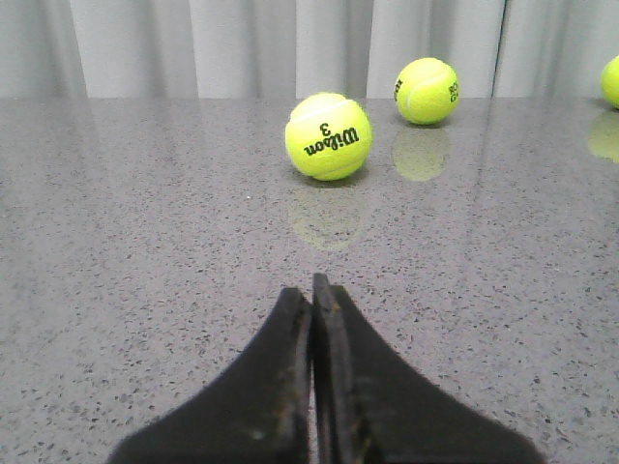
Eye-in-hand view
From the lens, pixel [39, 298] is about 25.9 cm away.
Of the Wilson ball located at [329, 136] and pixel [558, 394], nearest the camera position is pixel [558, 394].
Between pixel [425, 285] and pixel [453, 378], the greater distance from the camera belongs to pixel [425, 285].
